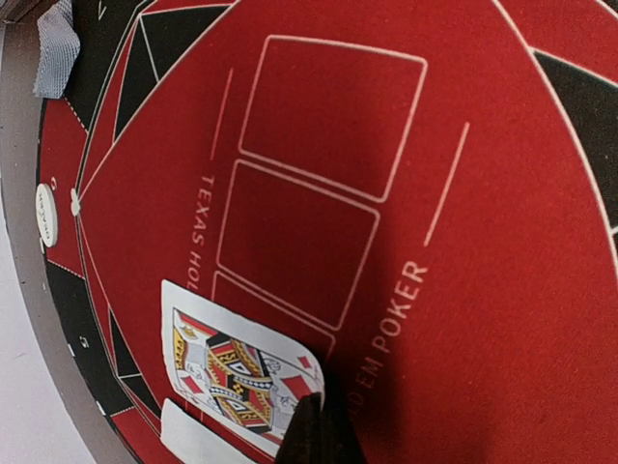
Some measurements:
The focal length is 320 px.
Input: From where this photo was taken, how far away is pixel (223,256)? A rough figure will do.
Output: 10 centimeters
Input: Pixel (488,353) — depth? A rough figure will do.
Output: 7 centimeters
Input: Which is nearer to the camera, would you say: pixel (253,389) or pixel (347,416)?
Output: pixel (347,416)
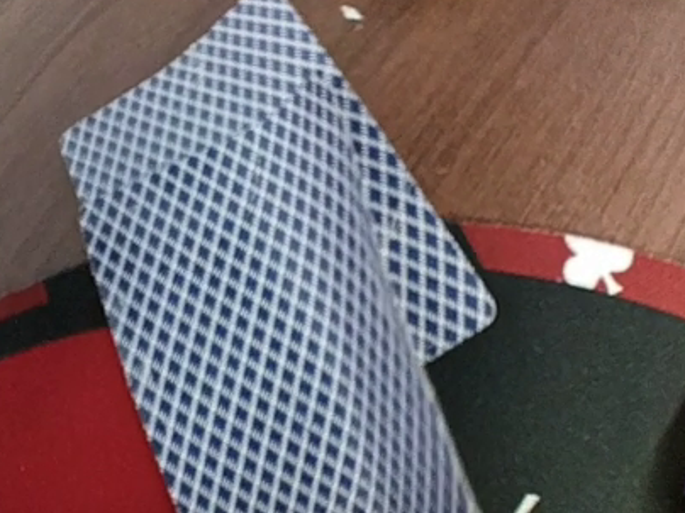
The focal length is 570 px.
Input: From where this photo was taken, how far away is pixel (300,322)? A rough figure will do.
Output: 10 centimeters
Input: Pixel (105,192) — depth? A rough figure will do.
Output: 12 centimeters
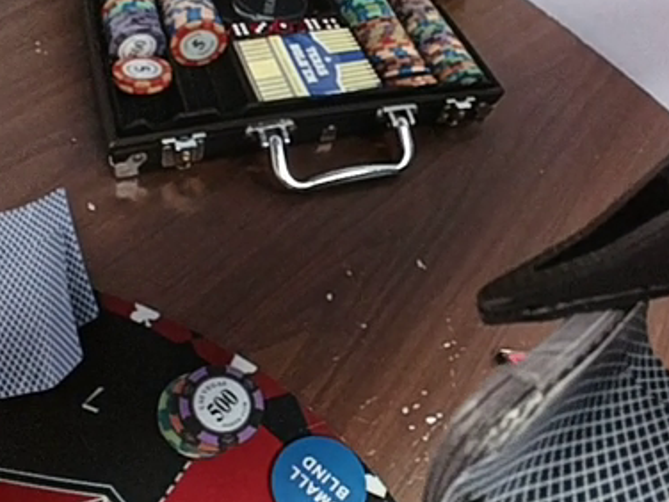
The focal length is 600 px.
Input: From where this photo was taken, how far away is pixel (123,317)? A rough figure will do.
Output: 31 centimeters
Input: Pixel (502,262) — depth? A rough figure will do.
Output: 39 centimeters
